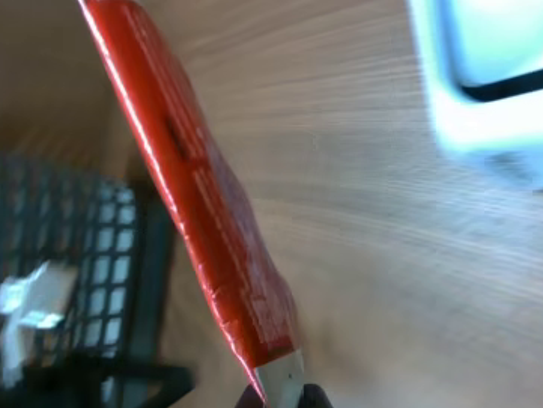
How far does the camera sit from pixel (519,74), in cm? Use a full sentence. -> The range from the camera to pixel (519,74) is 15.7 centimetres.
How far away does pixel (62,375) sit from the point where this was shot, in cm? Use a full sentence. -> The depth of pixel (62,375) is 27.5 centimetres.
Pick the nearer of pixel (411,350) and pixel (74,328). Use a full sentence. -> For pixel (411,350) versus pixel (74,328), closer to the camera is pixel (411,350).
Tell me if pixel (415,294) is beyond 34 centimetres from the camera. Answer yes or no. -> no
From where this photo was taken, how far away is pixel (89,122), in cm? Use a full sentence. -> The range from the camera to pixel (89,122) is 83.1 centimetres.
What's the camera depth reading for pixel (312,197), in cm? Use a full sentence. -> The camera is separated from pixel (312,197) by 34.8 centimetres.
